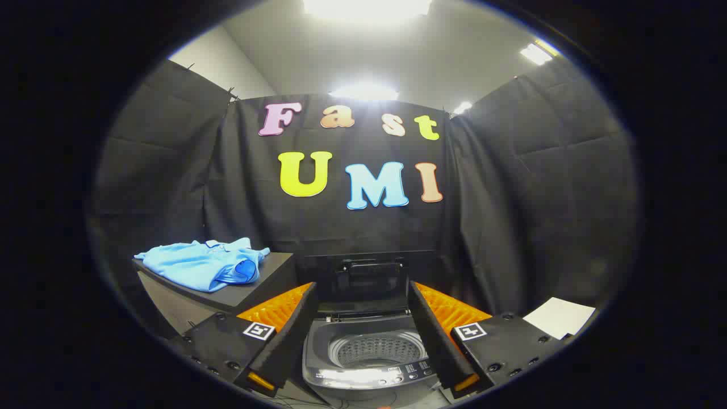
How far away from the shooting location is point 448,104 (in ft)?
7.888

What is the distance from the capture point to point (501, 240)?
802mm

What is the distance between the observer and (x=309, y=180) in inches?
41.65

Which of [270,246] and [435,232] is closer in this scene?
[270,246]

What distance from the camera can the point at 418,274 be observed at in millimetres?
515

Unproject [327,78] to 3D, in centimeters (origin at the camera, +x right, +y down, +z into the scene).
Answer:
(-62.2, -233.0, 205.4)

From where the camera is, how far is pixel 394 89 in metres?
2.271

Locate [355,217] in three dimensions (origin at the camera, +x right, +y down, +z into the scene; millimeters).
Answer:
(-76, 30, 1067)

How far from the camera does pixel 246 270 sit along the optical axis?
239mm

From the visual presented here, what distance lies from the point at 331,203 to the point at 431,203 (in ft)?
2.071

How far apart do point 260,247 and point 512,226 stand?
1.422 m

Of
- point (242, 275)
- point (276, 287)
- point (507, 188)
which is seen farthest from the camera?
point (507, 188)

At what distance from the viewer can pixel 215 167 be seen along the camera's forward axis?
847 millimetres

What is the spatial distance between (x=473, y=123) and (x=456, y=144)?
24.2 cm

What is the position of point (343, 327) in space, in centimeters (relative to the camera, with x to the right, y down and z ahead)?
(-7.5, 39.2, 45.1)

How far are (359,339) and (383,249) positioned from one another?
672mm

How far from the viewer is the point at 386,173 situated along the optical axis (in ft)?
3.681

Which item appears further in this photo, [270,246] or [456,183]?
[456,183]

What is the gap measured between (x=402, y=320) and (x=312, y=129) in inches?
50.82

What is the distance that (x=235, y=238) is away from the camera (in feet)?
2.948

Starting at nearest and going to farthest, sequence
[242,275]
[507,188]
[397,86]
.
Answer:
[242,275] < [507,188] < [397,86]

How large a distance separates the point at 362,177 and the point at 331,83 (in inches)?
93.18

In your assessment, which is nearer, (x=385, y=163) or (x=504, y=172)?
(x=504, y=172)
